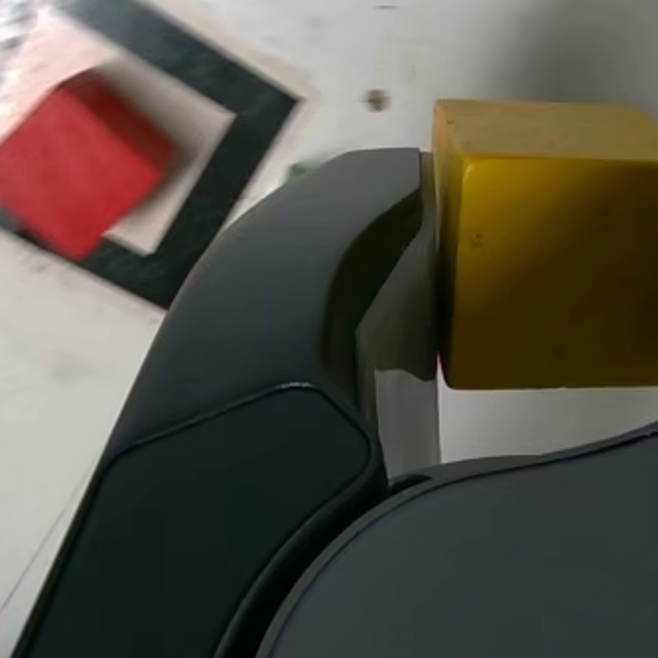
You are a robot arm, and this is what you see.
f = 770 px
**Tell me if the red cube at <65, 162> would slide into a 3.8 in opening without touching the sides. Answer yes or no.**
yes

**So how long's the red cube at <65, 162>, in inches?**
2

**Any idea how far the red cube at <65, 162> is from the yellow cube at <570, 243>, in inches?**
7

